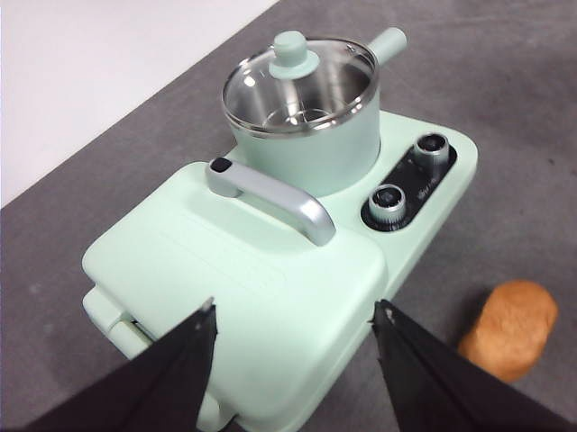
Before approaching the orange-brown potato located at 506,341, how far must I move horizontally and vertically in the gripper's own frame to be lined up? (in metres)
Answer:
0.151 metres right, 0.118 metres down
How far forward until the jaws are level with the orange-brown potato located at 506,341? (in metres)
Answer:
0.141 metres
